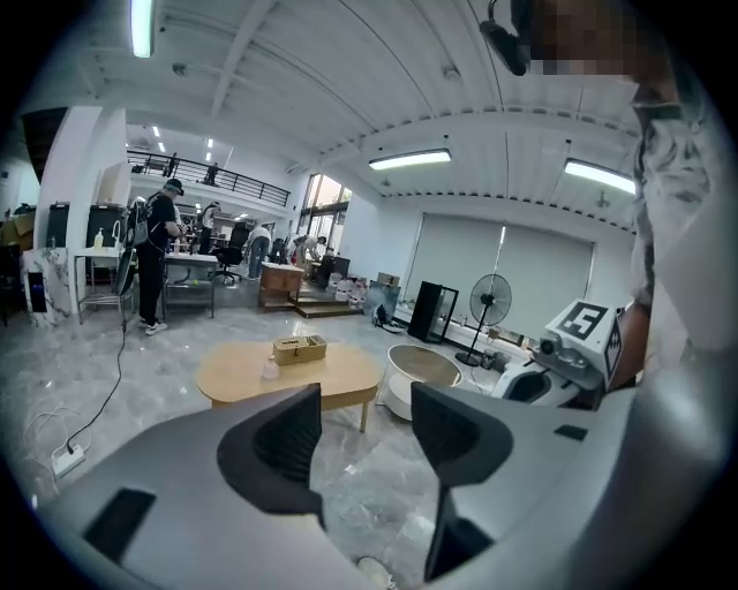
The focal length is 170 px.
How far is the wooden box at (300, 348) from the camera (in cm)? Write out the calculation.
Actual size ≈ 33.2 cm
Opposite edges: (272, 354), (327, 344)
Apparent size = √((327 − 272)² + (354 − 344)²) = 56 px
Depth = focal length × actual size ÷ apparent size = 170 × 33.2 ÷ 56 = 100.8 cm
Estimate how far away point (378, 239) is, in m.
4.612
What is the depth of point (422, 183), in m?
3.240
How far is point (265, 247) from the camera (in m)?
3.423
